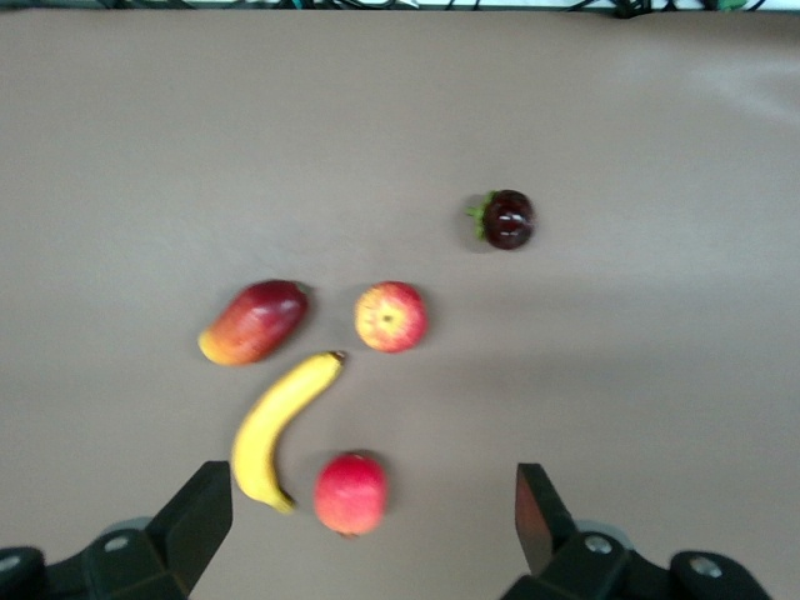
[request] Gripper needs to go left or right to reach the banana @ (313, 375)?
[reply] left
[request] What vertical jog, in the tool frame, puts the fingertips in line with the apple @ (390, 311) (meters)? Just the number. Use signs: + is down.
[reply] -0.028
[request] How far does the hand have to reach forward to get level with the banana (meters)? Just the number.
[reply] 0.344
